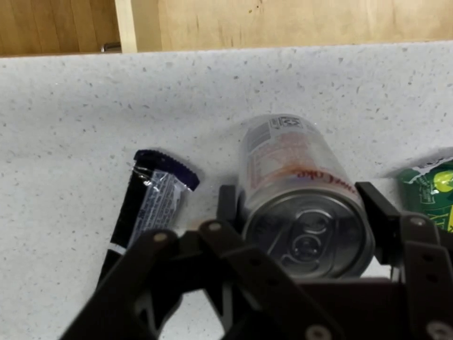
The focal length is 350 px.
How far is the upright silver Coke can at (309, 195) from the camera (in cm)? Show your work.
Real size ≈ 5.0 cm
Edges: (239, 197), (359, 194)
Size in pixels = √((359 - 239)² + (197 - 194)²) = 120 px
Depth = focal length · real size / size in pixels = 350 · 5.0 / 120 = 14.6 cm
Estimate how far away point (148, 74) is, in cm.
22.1
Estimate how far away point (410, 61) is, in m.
0.22
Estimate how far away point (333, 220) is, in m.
0.14
